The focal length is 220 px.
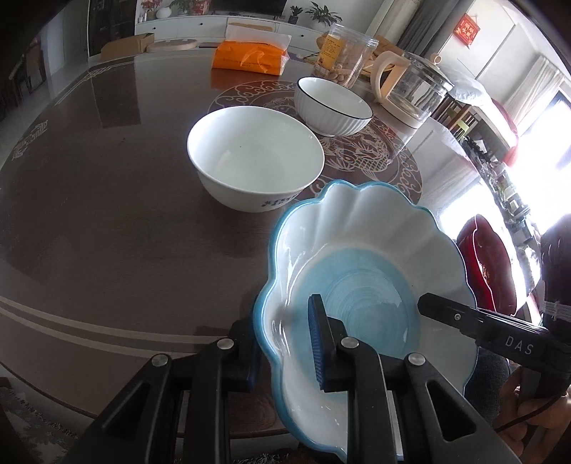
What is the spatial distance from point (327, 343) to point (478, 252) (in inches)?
10.82

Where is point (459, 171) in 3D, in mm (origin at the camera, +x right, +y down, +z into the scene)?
(467, -202, 443)

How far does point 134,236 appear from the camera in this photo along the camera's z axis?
6.09 inches

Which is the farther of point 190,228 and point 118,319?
point 190,228

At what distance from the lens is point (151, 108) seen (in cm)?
22.5

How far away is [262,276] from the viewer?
175mm

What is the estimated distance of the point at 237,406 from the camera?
0.411ft

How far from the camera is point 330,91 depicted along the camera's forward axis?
274 millimetres

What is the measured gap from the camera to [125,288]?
13.6 cm

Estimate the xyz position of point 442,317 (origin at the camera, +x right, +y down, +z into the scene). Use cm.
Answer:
(11.8, 5.5, 13.3)

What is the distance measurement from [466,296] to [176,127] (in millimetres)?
354

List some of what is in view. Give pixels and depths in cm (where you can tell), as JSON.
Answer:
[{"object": "plain white bowl", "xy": [255, 159], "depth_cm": 20.0}, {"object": "ribbed bowl", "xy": [332, 107]}, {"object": "table", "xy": [107, 214], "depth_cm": 15.3}, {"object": "blue plate", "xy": [360, 257], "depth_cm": 15.6}]

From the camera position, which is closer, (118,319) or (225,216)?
(118,319)

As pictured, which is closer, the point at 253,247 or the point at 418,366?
the point at 418,366

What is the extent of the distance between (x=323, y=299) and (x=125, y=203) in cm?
19.3

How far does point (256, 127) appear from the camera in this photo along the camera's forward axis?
7.52 inches

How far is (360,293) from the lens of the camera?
0.481 feet
